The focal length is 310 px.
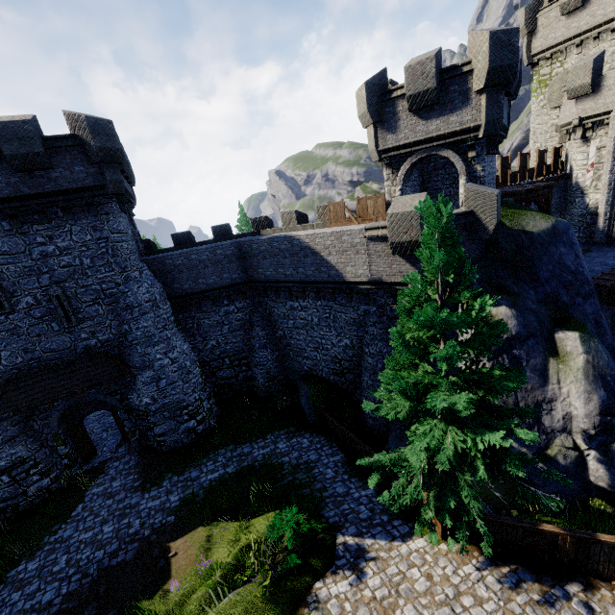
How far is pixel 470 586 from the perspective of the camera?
8.32 meters

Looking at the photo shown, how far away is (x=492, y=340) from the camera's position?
8.76 metres

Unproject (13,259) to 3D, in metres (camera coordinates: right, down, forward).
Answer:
(-13.38, -2.17, 14.02)

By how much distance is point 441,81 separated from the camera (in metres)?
13.7

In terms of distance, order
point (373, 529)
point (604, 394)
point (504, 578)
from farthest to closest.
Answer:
point (604, 394) → point (373, 529) → point (504, 578)

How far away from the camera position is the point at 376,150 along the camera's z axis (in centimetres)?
1625

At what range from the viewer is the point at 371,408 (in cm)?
1059

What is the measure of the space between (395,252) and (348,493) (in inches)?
396

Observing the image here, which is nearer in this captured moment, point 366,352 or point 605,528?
point 605,528

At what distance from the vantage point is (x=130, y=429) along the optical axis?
58.2ft

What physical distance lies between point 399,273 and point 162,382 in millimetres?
13827

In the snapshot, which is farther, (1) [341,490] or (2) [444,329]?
(1) [341,490]

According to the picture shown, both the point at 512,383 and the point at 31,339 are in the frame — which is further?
the point at 31,339

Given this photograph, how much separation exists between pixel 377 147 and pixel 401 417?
13533mm

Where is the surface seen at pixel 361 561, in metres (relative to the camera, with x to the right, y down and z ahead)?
(1.63, 7.63, 9.23)

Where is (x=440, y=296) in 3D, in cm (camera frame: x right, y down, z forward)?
(381, -32, 881)

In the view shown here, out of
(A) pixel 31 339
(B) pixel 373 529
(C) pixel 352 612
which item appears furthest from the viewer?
(A) pixel 31 339

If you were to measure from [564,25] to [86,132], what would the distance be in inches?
1308

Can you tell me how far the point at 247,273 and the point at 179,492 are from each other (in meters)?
12.2

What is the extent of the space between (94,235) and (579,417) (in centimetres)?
2253

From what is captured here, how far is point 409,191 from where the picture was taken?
17547mm

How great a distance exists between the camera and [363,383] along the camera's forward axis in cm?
1658

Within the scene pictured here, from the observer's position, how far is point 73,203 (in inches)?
569
